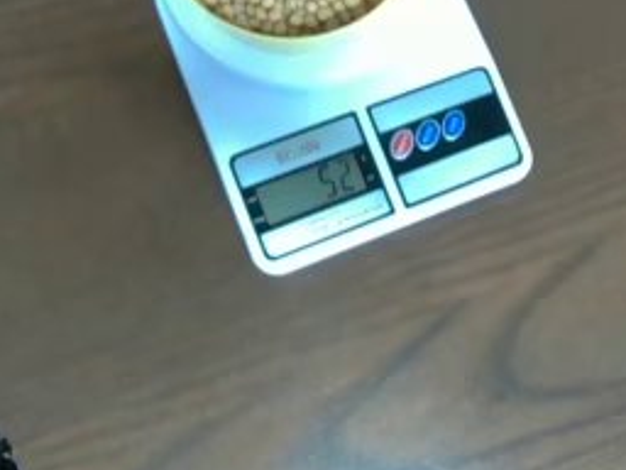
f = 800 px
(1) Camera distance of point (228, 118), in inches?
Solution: 15.6 inches
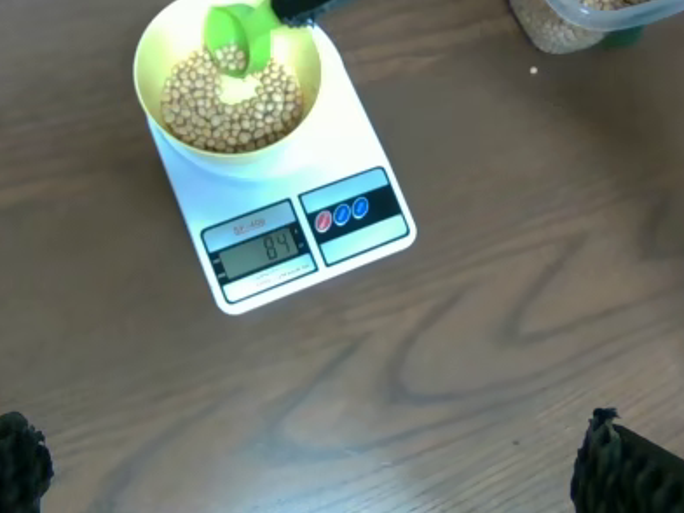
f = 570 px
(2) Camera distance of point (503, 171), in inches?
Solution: 17.8 inches
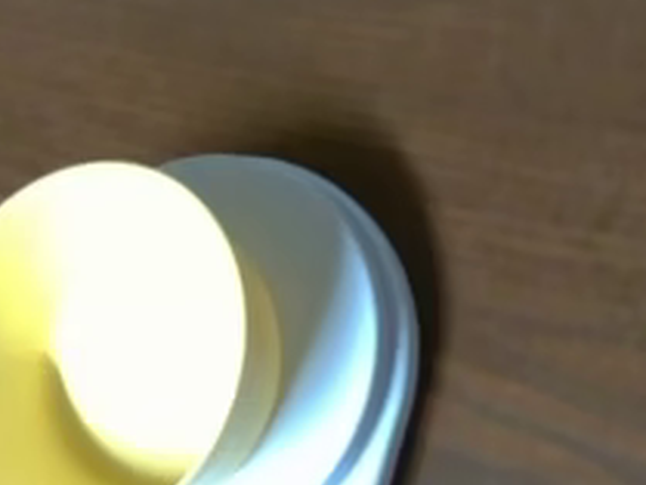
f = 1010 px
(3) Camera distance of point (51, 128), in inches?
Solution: 18.1 inches
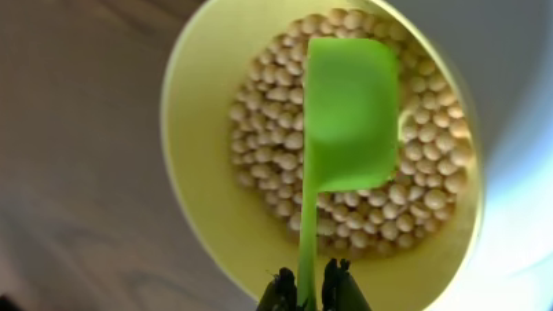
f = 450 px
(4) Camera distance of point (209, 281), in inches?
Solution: 12.6 inches
